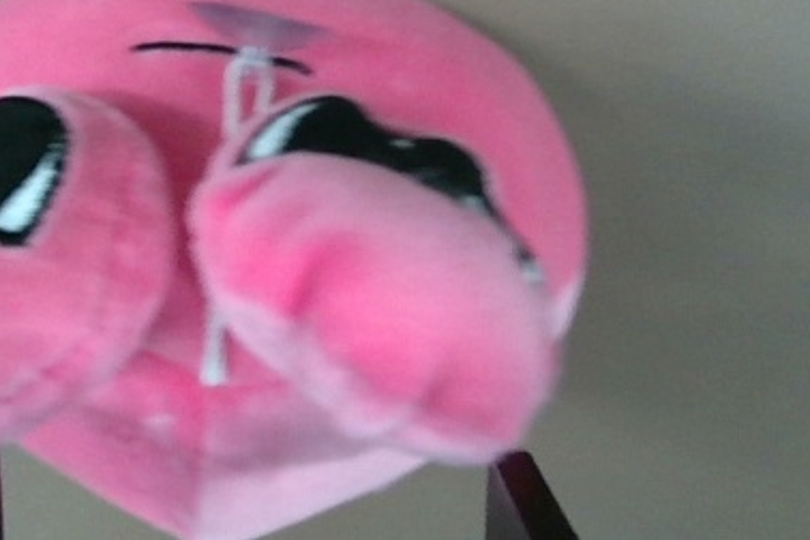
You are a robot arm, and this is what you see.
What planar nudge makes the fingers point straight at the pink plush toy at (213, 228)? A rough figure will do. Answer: Just 3 mm to the left and 56 mm up.
